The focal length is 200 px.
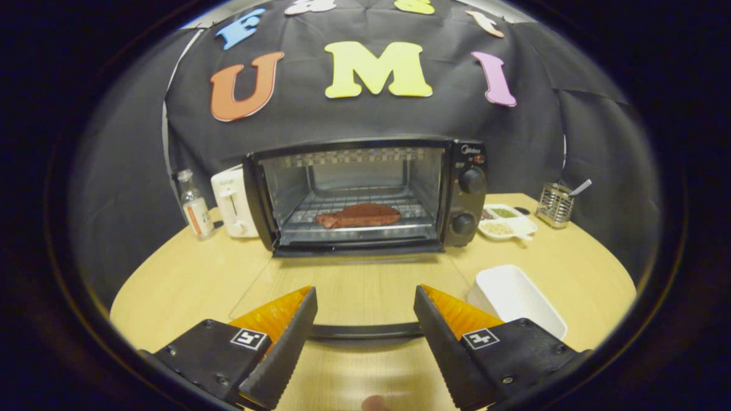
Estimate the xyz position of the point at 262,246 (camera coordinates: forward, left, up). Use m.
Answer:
(0.346, 0.202, -0.090)

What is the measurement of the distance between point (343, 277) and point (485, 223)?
300mm

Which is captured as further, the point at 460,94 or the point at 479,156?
the point at 460,94

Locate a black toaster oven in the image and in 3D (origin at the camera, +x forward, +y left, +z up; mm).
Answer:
(362, 193), at (465, 7, 32)

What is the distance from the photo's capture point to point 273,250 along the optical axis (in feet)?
0.902

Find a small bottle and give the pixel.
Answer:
(195, 206)

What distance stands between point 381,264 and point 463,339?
22.9 cm

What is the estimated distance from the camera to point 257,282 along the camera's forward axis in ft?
0.809

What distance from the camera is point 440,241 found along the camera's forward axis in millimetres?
288

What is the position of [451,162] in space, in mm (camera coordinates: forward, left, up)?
(238, -112, 66)

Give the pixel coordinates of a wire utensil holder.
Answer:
(555, 204)

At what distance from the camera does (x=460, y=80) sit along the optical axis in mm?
512

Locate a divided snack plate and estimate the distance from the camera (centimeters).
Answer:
(505, 221), 34.9 centimeters

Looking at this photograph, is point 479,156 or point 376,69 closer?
point 479,156

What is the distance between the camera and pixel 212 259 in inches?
11.59

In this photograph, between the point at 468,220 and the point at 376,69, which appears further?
the point at 376,69

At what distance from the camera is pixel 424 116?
0.571 meters

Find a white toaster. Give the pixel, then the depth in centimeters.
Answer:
(234,203), 33.1 centimeters

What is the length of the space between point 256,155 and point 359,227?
0.629 ft

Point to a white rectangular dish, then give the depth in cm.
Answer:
[516,298], 16.1 cm

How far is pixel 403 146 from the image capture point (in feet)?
0.766

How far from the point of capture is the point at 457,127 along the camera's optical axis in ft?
1.910

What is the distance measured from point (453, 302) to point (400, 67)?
0.738 metres
